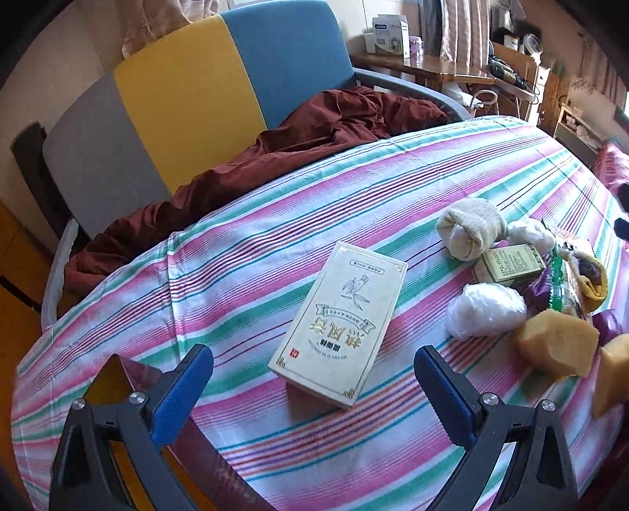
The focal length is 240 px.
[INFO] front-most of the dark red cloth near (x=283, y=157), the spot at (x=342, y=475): the spot at (x=342, y=475)
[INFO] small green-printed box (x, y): (x=509, y=263)
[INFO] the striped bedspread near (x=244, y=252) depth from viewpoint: 24 cm
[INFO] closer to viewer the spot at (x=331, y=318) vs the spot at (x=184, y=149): the spot at (x=331, y=318)
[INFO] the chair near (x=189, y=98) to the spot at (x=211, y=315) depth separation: 29 cm
